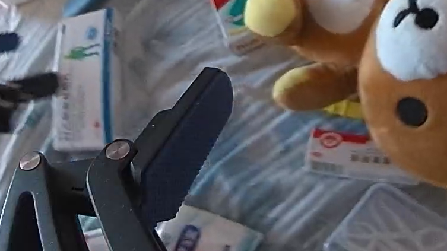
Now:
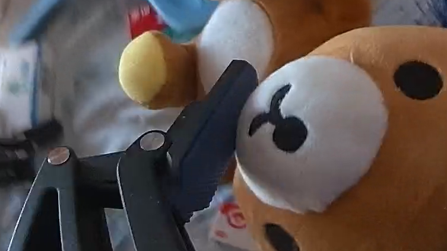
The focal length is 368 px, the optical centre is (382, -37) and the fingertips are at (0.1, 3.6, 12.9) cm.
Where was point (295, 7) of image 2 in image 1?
out of view
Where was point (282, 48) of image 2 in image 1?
out of view
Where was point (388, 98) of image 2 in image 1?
out of view
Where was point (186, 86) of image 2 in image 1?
[302, 23]
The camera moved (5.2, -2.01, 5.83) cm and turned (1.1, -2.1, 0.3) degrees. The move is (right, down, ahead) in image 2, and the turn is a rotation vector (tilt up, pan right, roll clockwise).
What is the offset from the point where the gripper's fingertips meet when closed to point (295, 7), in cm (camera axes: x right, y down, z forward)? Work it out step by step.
Match in image 1: out of view, so can't triangulate
Depth by eye ~ 14.8 cm
Right of the camera = (x - centre x) * depth / focal length = (295 - 382) * 14.8 / 368 = -3.5 cm
Down from the camera = (y - centre y) * depth / focal length = (7 - (-37)) * 14.8 / 368 = 1.8 cm
From the fingertips = (right, down, depth) - fingertips = (-3.5, 1.8, 14.8) - (0.1, 3.6, 12.9) = (-3.6, -1.8, 1.9) cm
Between the fingers? no
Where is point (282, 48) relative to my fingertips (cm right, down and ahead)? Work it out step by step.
Match in image 1: out of view, so can't triangulate
Depth by eye ~ 13.4 cm
Right of the camera ~ -3.8 cm
Down from the camera ~ 3.3 cm
From the fingertips = (right, down, depth) - fingertips = (-3.8, 3.3, 13.4) - (0.1, 3.6, 12.9) = (-3.9, -0.3, 0.5) cm
Between the fingers? maybe
